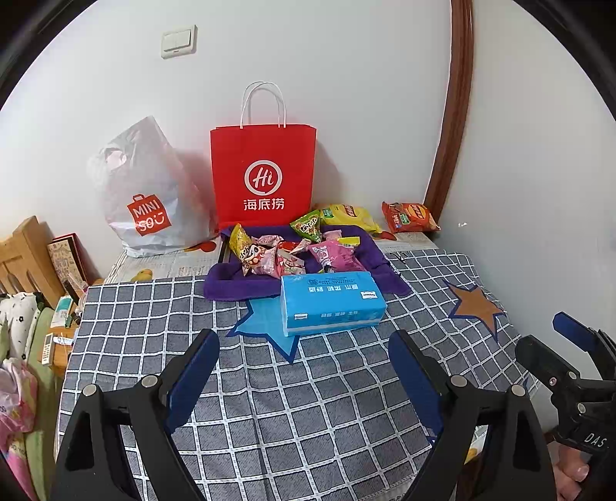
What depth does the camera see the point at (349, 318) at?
35.1 centimeters.
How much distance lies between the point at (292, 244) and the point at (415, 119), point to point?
54.3 centimeters.
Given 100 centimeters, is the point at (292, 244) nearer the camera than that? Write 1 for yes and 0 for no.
1
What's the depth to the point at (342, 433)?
23.6 centimeters.
